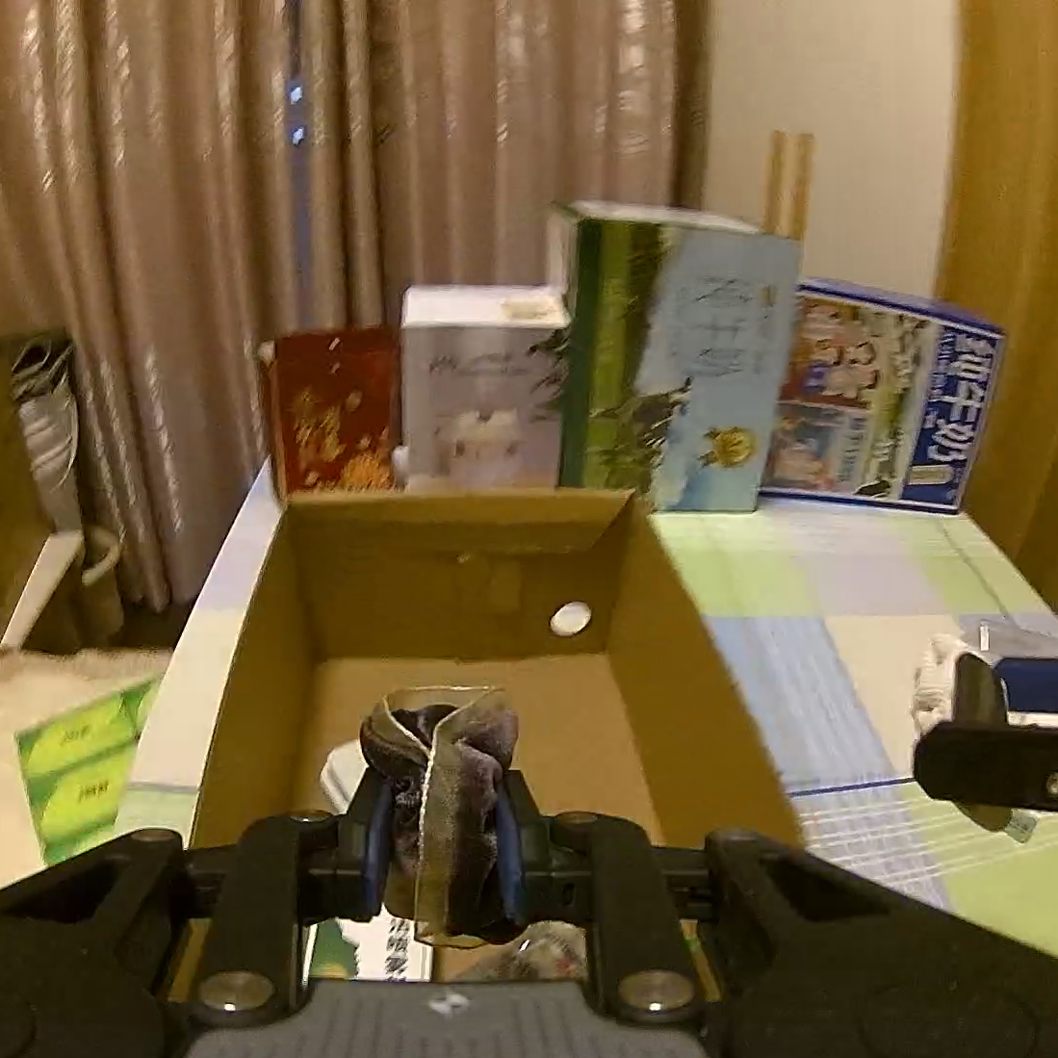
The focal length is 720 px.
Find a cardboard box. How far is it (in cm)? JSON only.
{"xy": [484, 353], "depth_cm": 55.1}
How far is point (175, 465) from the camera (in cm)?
154.9
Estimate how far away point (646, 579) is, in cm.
39.9
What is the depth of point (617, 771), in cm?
40.9
